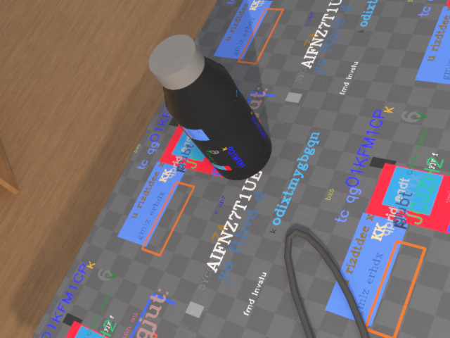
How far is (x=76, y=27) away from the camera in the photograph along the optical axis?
2.015m

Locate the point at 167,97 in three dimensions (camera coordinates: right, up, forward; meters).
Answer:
(-0.034, 0.043, 0.364)

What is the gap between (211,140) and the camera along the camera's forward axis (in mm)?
382

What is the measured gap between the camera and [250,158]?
1.335 ft

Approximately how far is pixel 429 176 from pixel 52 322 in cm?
27.3

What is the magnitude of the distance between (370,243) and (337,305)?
0.139 feet

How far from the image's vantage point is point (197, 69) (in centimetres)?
34.6

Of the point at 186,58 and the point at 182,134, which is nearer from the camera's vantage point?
the point at 186,58

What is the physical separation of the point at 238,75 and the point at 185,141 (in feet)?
0.219

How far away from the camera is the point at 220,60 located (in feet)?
1.611

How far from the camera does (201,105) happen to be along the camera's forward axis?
0.358m

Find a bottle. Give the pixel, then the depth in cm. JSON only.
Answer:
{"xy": [210, 108], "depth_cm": 36.0}

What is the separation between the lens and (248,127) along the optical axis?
0.391 meters

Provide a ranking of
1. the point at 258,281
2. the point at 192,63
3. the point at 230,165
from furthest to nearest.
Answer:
the point at 230,165 > the point at 258,281 > the point at 192,63

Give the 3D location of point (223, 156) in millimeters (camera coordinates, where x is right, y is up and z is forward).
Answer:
(-1, 8, 398)

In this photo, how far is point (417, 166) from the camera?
14.77 inches

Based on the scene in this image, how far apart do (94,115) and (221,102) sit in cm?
145.0

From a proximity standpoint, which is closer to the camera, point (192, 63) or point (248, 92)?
point (192, 63)
